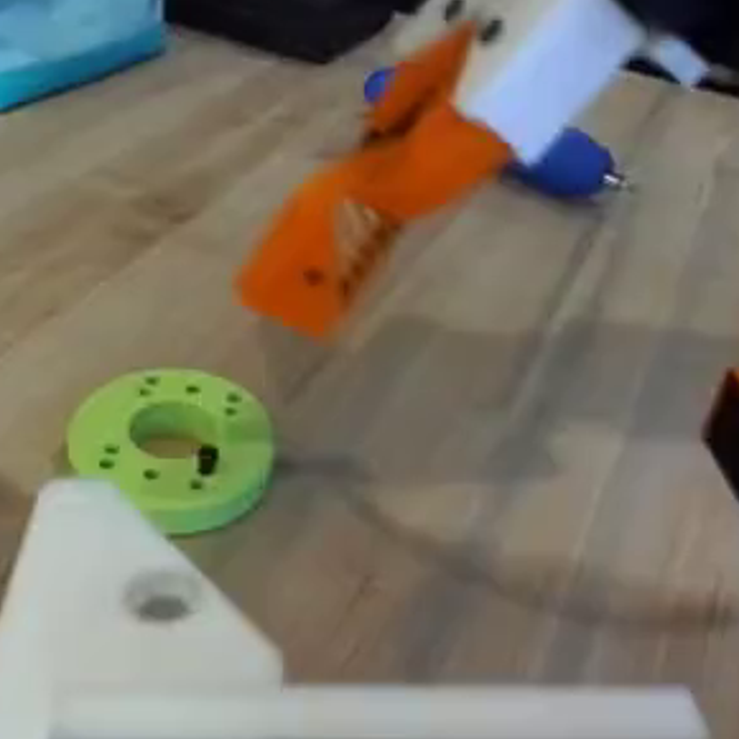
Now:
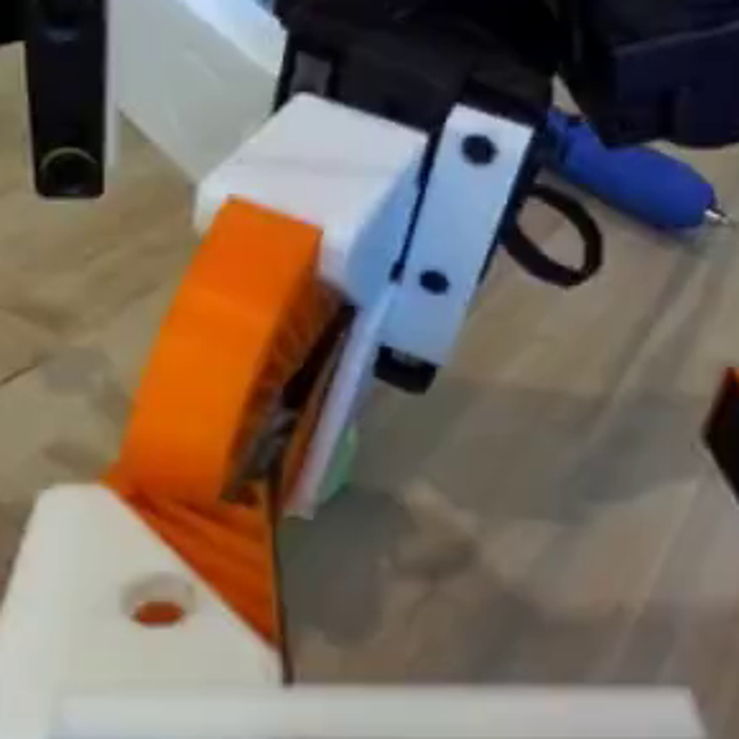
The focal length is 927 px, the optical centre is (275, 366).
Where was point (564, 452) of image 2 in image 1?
[485, 430]
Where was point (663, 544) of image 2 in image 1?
[588, 511]
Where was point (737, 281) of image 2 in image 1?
[641, 242]
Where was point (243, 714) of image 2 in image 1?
on the gripper
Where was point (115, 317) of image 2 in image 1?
[22, 341]
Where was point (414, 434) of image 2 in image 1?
[335, 429]
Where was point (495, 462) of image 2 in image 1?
[418, 448]
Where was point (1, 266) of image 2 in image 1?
out of view
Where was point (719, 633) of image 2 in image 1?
[649, 594]
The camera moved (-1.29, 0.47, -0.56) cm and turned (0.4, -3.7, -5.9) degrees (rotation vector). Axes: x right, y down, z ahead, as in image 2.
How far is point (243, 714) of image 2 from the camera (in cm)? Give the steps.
In image 1: it moves with the camera, so can't triangulate
Estimated depth ≈ 8.8 cm
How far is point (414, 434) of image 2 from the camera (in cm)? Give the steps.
In image 1: (335, 429)
Lens distortion: small
Corrected for the turn = (335, 429) rotated by (-0.4, 3.7, 5.9) degrees = (388, 445)
Parallax in x = 388 - 414 = -26 px
Pixels from centre = 388 - 275 = 113 px
Depth = (focal length × move right - pixels from centre × move ahead) / parallax = (927 × (-1.29) - 113 × (-0.56)) / (-26) = (-1195.83 - (-63.28)) / (-26) = -1132.55 / (-26) = 43.6 cm
